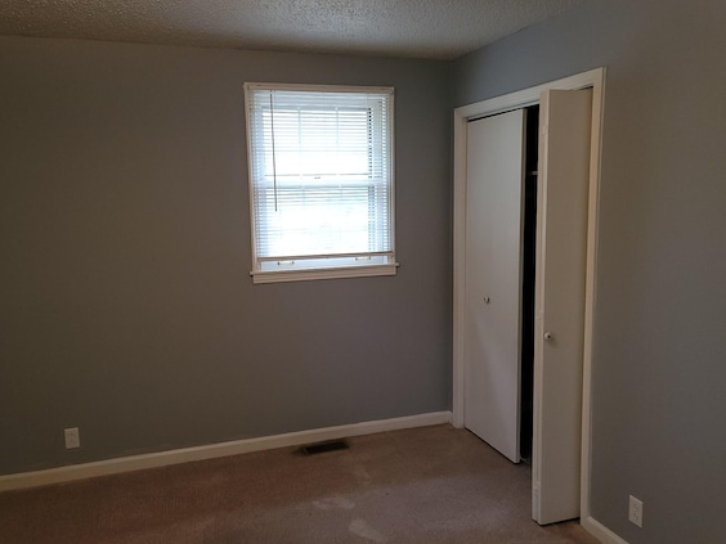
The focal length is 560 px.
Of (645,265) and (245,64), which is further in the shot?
(245,64)

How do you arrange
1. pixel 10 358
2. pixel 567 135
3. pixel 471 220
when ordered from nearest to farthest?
1. pixel 567 135
2. pixel 10 358
3. pixel 471 220

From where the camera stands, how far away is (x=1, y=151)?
2.81 meters

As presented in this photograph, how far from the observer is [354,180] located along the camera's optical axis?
11.4ft

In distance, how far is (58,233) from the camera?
9.65ft

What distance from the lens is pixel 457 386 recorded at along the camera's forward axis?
378 cm

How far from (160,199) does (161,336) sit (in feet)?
2.55

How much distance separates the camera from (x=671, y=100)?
82.7 inches

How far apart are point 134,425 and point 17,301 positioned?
93cm

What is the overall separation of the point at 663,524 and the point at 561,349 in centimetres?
78

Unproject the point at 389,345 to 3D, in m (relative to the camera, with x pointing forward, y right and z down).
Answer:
(3.67, 0.17, 0.48)

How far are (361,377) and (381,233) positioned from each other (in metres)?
0.94

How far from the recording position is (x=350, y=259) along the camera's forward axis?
11.6 ft

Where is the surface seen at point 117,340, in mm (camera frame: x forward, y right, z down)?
(3105, -1380, 384)

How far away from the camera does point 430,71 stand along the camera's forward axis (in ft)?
11.7

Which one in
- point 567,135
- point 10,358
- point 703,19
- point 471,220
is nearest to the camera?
point 703,19

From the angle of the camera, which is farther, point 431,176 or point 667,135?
point 431,176

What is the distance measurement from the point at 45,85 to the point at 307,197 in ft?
4.87

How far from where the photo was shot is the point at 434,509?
110 inches

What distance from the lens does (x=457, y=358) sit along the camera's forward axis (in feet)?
12.3

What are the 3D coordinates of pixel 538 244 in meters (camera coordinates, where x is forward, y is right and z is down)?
(2.53, 0.78, -0.12)

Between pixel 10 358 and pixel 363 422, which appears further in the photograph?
pixel 363 422

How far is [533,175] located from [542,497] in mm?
1676
